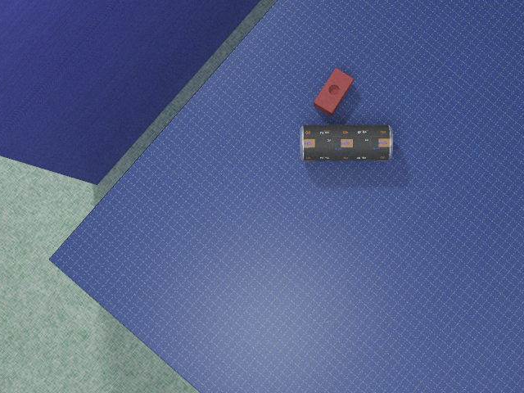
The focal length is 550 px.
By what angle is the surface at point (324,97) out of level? 0 deg.
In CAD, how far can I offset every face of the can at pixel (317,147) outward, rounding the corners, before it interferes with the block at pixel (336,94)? 1.9 centimetres.
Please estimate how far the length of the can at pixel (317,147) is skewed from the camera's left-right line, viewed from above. 0 deg.
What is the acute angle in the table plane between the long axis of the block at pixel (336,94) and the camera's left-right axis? 57 deg.
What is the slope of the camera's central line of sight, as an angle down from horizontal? 82 deg.
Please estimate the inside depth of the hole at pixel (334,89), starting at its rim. 0.6 centimetres.
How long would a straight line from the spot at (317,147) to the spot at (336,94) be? 9.7 centimetres.
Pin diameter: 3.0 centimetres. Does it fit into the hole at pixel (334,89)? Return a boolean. False
